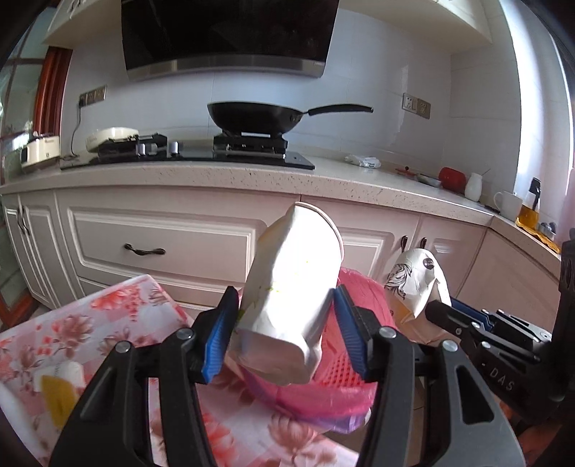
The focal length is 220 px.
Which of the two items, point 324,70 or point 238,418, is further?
point 324,70

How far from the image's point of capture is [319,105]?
84.3 centimetres

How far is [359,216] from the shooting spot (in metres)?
0.453

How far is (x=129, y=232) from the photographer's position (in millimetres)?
454

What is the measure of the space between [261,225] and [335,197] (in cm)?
16.3

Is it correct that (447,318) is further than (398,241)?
No

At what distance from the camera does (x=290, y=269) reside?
0.102 m

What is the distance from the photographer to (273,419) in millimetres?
183

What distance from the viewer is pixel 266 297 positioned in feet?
0.287

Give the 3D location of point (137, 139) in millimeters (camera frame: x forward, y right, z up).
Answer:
(537, -471, 306)

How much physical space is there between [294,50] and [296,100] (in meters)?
0.239

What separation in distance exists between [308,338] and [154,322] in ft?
0.976

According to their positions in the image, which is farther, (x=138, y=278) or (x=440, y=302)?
(x=138, y=278)

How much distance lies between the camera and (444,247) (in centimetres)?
50.6

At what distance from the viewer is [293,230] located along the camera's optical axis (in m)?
0.117

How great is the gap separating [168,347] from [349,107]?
601 mm

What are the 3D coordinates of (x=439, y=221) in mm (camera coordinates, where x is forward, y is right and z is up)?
(465, 390, 36)

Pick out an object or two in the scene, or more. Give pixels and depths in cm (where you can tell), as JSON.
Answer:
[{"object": "floral cloth", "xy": [90, 341]}, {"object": "black wok", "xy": [259, 115], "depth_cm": 53.5}, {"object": "crushed white paper cup", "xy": [291, 287], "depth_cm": 9.7}, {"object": "counter", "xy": [359, 180], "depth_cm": 42.8}, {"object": "red pot", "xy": [452, 179], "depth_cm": 73.3}, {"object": "pink-lined trash bin", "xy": [323, 395], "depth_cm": 15.4}]
